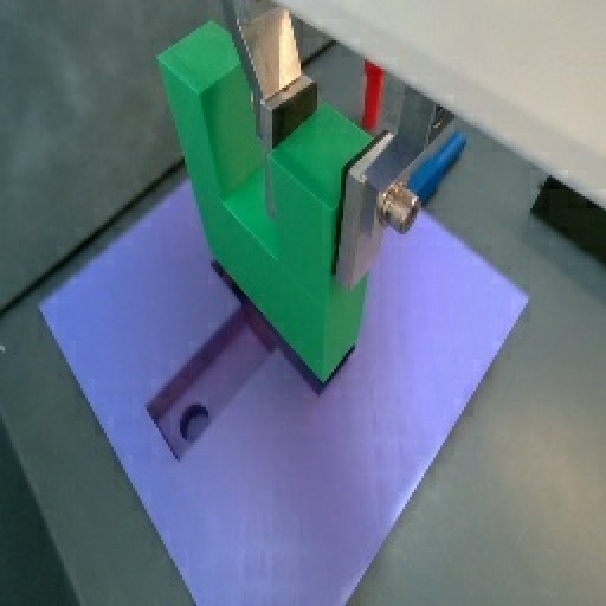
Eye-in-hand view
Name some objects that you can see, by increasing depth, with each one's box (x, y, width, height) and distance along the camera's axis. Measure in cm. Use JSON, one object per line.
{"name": "purple square board", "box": [43, 182, 485, 424], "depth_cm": 19.3}
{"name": "blue plastic part", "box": [407, 133, 59, 71], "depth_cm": 32.8}
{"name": "red plastic part", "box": [362, 62, 21, 68], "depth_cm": 35.2}

